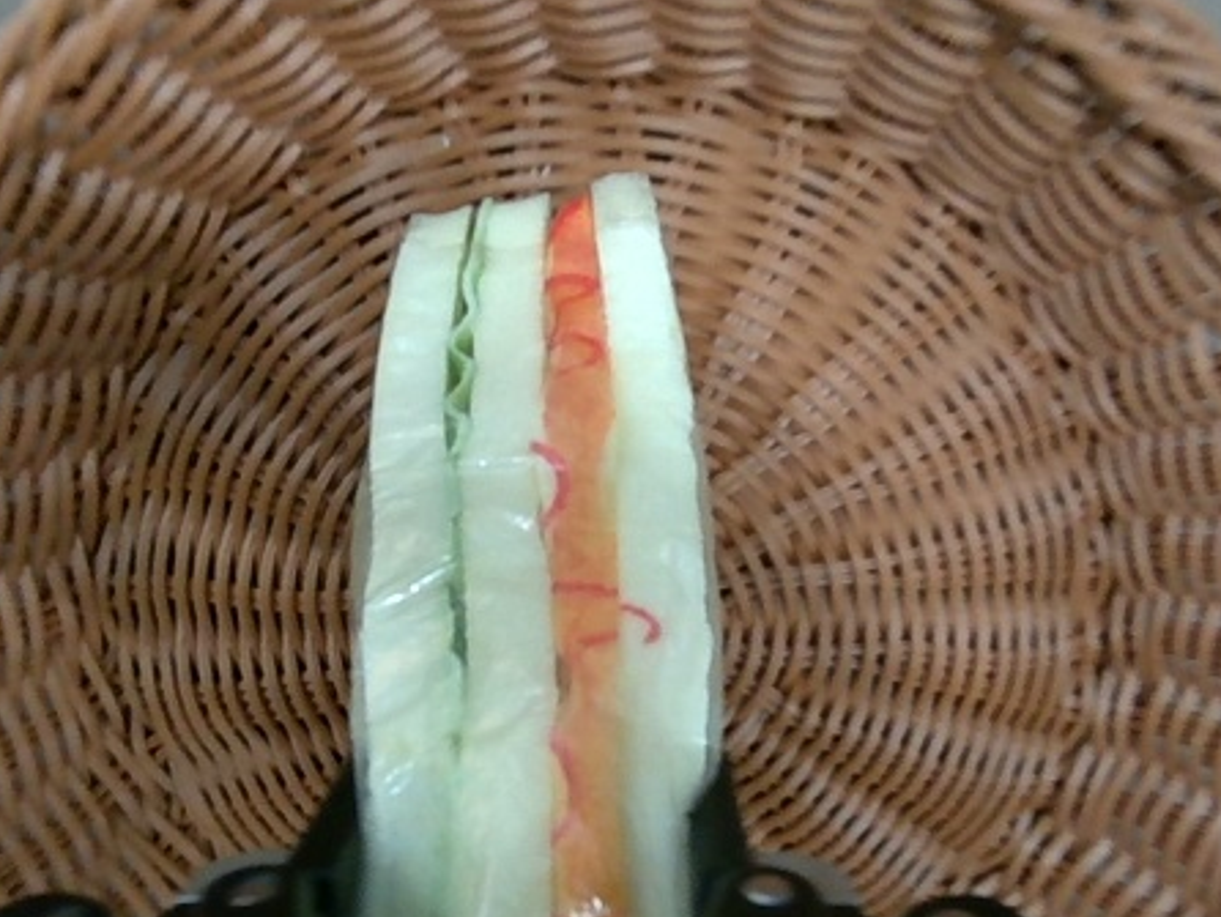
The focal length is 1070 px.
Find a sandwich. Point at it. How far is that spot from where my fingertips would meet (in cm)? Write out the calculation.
Where the fingertips would meet: pixel (544, 800), depth ≈ 16.3 cm
Sandwich: pixel (537, 641), depth ≈ 14.6 cm
Ahead = object depth - fingertip depth = 14.6 - 16.3 = -1.7 cm
Right of the fingertips ≈ 0.0 cm
Down from the fingertips ≈ -2.7 cm
Distance = √(ahead² + right² + down²) = √((-1.7)² + 0.0² + (-2.7)²) = 3.2 cm
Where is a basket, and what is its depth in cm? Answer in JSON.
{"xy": [1055, 477], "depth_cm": 22.3}
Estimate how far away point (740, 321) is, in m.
0.215
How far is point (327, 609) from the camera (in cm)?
22.9
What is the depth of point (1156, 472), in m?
0.211
